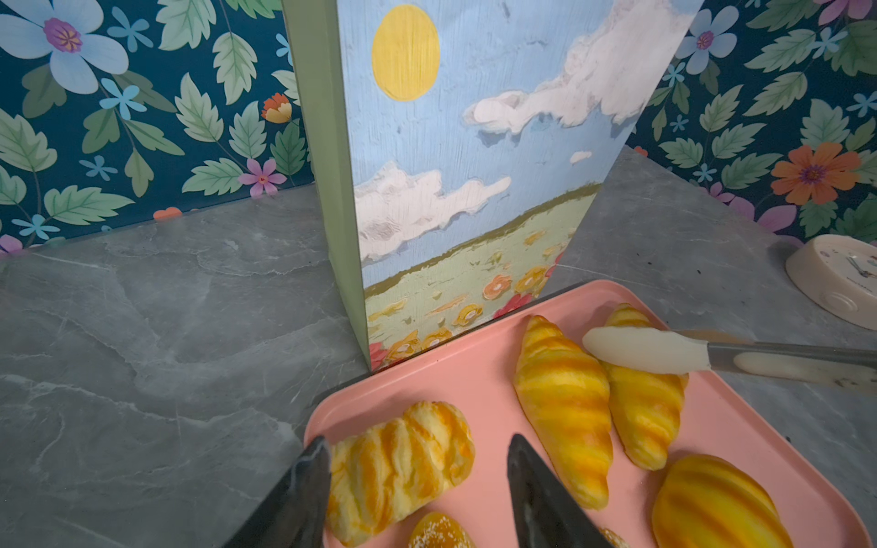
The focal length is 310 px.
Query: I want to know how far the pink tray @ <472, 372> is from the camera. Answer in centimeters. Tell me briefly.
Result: Somewhere near 30 cm.
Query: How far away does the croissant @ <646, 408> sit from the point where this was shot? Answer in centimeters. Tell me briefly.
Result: Somewhere near 26 cm.
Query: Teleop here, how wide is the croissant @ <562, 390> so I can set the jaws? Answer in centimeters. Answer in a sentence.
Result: My estimate is 7 cm.
